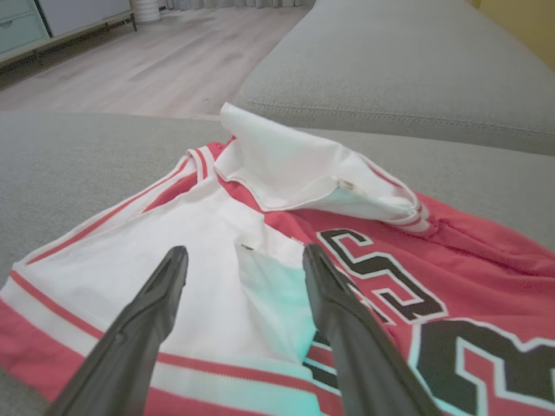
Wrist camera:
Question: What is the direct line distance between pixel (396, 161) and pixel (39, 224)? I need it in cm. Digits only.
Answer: 28.6

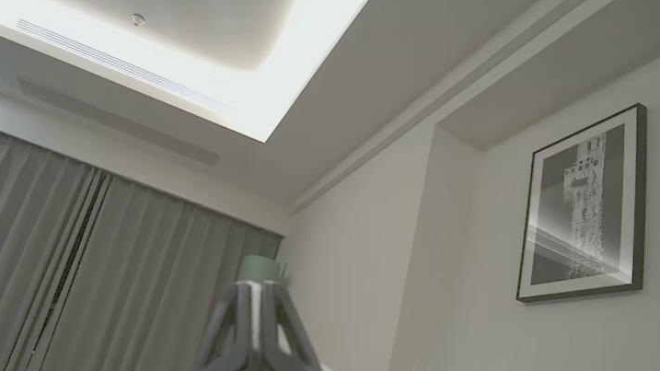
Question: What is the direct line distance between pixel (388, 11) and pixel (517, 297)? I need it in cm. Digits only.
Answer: 125.1

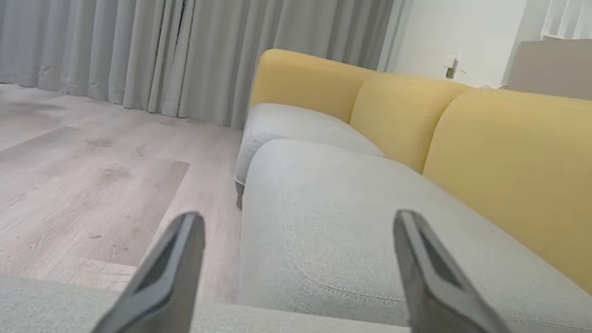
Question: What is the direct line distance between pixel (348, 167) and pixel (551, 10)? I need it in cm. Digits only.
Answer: 112.9

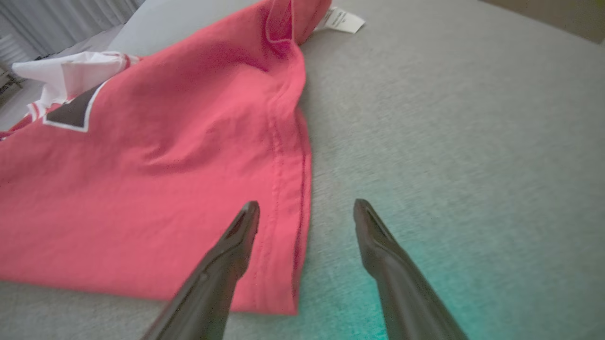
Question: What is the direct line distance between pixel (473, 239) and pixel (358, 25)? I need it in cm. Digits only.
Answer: 24.3

